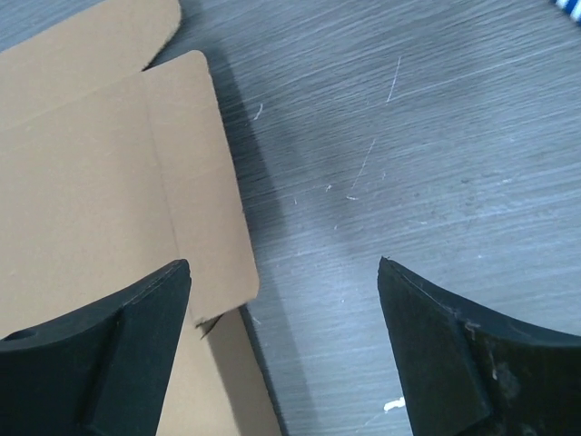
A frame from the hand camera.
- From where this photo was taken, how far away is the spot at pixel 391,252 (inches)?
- 10.0 inches
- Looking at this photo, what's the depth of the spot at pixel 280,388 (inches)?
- 11.7 inches
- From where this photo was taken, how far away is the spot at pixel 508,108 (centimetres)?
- 21.9 centimetres
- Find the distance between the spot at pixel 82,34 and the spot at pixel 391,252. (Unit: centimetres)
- 27.9 centimetres
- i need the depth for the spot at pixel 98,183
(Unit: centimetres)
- 25.7 centimetres
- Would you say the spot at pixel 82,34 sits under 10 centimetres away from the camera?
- No
